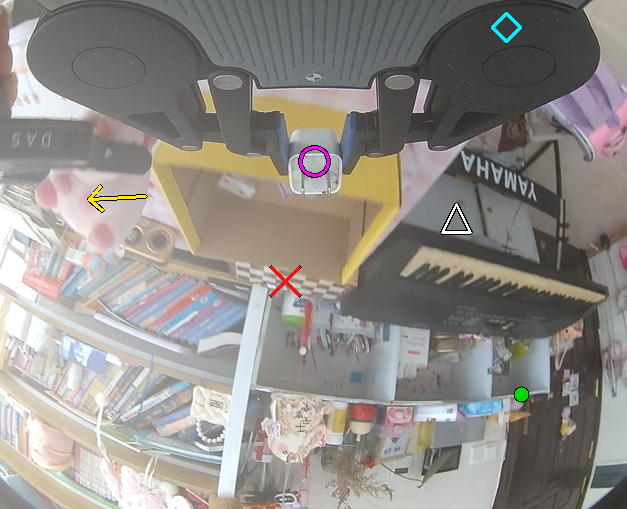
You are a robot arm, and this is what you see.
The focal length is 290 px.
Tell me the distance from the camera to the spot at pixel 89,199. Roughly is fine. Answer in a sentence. The depth is 0.14 m.
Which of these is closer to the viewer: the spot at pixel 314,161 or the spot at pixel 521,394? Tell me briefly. The spot at pixel 314,161, by the look of it.
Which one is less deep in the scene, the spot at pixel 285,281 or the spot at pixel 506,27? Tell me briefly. The spot at pixel 506,27, it seems.
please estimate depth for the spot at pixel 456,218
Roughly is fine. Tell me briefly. 1.05 m.
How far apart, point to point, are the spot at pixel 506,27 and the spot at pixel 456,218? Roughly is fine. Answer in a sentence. My estimate is 1.14 m.
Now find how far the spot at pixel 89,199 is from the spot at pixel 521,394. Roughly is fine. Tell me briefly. Close to 1.26 m.
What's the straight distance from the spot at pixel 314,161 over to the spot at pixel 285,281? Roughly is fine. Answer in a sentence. It's about 0.55 m.
